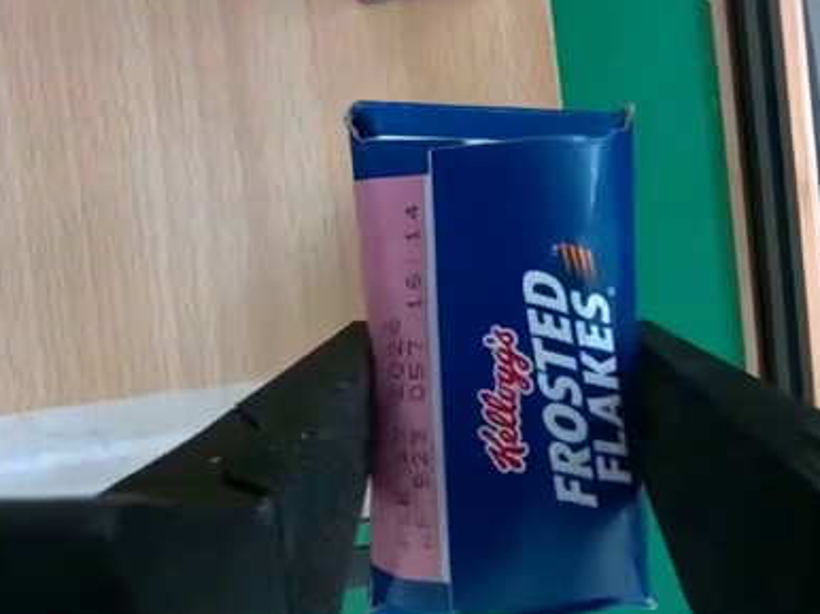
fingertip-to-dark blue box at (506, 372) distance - 19 mm.
